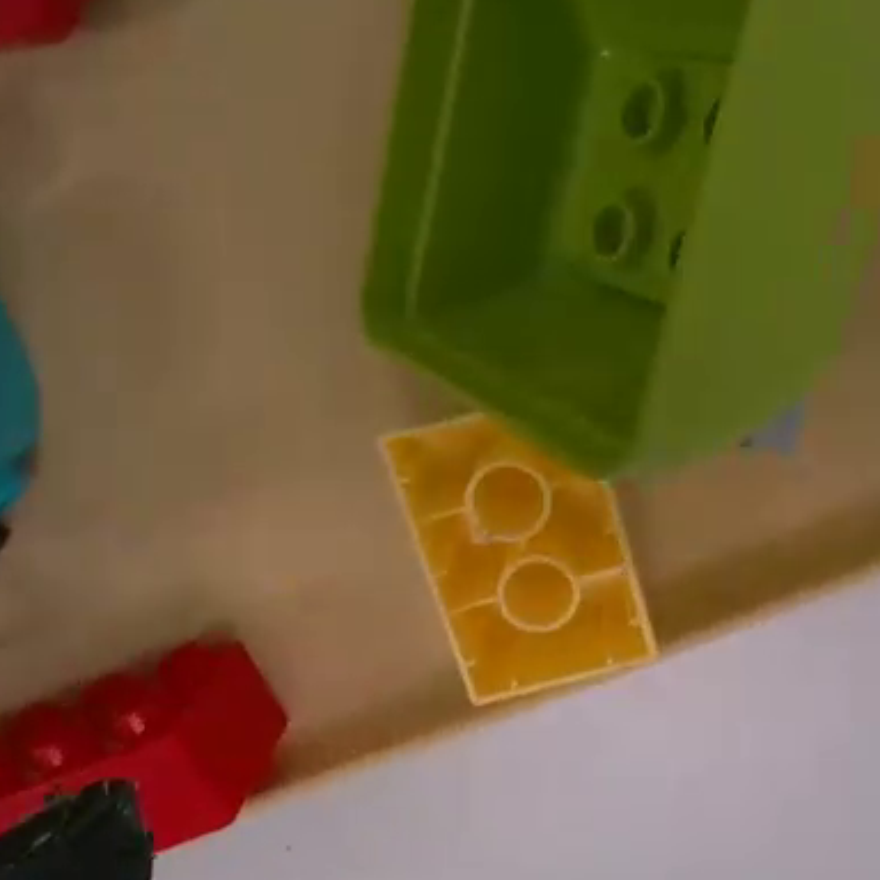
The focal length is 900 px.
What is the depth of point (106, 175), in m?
0.14
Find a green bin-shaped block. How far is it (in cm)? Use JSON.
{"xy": [787, 228], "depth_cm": 9.6}
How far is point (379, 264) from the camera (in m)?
0.14
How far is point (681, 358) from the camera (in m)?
0.09
